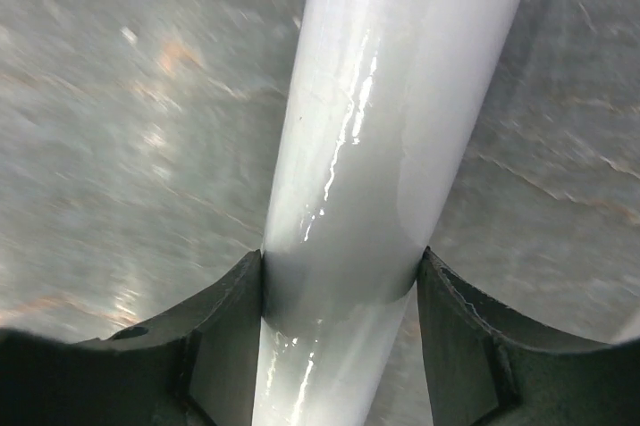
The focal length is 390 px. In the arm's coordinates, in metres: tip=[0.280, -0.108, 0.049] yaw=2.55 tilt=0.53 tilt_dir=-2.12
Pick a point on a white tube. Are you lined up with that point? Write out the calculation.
White tube: pixel (398, 57)
Where the gripper would land: (343, 259)
Offset right in the image ≈ 0.015 m
Offset up in the image ≈ 0.071 m
Image right, in the arm's axes = (cos(yaw), sin(yaw)) = (cos(2.55), sin(2.55)) = (-0.830, 0.558)
Image up, in the arm's axes = (-sin(yaw), cos(yaw)) = (-0.558, -0.830)
Move = offset right × image right + offset up × image up = 0.015 × (-0.830, 0.558) + 0.071 × (-0.558, -0.830) = (-0.052, -0.051) m
Goal = tip + move = (0.280, -0.108) + (-0.052, -0.051) = (0.228, -0.159) m
Distance to move = √((-0.052)² + (-0.051)²) = 0.073 m
Lined up (within 0.02 m)? 0.073 ≥ 0.02, so no
